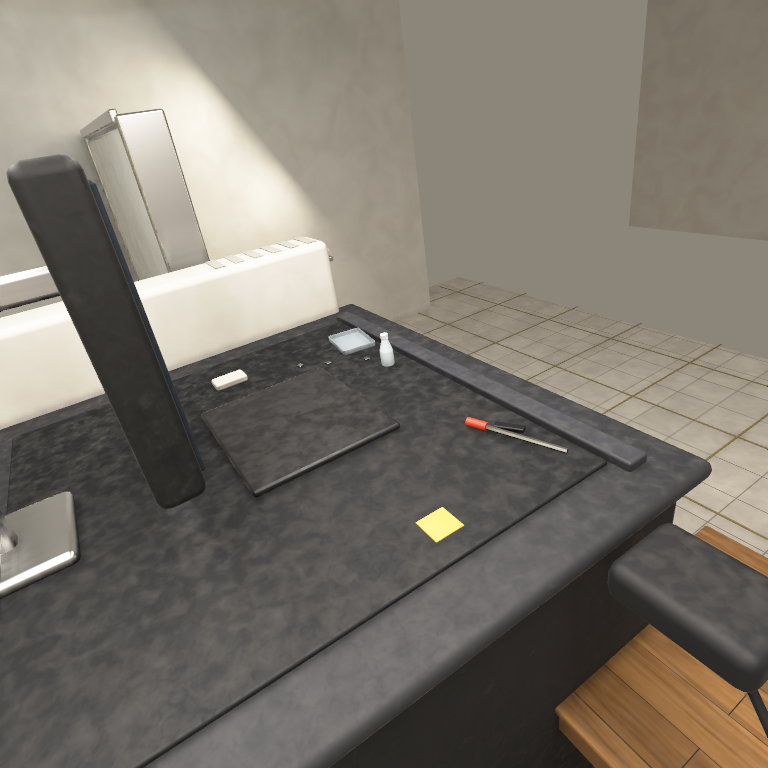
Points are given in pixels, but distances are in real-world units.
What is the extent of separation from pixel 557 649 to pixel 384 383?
3.530 feet

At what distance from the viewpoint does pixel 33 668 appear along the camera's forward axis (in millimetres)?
1112

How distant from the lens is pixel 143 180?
2568mm

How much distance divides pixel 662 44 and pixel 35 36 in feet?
25.360

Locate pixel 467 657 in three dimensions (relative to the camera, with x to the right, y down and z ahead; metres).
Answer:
(0.170, 0.556, 1.038)

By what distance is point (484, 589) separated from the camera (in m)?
1.143

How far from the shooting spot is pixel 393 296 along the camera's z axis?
6.219 meters

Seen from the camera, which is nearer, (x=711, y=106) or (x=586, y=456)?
(x=586, y=456)

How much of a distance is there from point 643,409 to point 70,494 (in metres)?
3.856

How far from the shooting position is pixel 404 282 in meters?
6.236

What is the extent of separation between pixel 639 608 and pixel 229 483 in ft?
3.798

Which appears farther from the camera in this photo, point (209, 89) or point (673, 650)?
point (209, 89)

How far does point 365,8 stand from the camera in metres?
4.916

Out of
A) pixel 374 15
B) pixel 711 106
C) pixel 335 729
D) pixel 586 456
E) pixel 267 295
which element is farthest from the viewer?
pixel 711 106

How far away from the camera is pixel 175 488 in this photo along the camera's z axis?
3.929ft

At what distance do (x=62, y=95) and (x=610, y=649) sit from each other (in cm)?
499.7

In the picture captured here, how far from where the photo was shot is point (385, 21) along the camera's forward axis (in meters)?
5.058

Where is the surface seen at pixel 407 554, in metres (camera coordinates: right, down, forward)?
(0.057, 0.415, 1.243)

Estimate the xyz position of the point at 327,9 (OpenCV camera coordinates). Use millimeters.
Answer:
(-524, -3476, 4739)

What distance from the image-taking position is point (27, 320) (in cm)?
215.1

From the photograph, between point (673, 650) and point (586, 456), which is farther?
point (673, 650)

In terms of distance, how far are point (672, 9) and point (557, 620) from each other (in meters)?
8.792

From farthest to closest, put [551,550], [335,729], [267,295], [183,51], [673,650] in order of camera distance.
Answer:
[183,51], [267,295], [673,650], [551,550], [335,729]
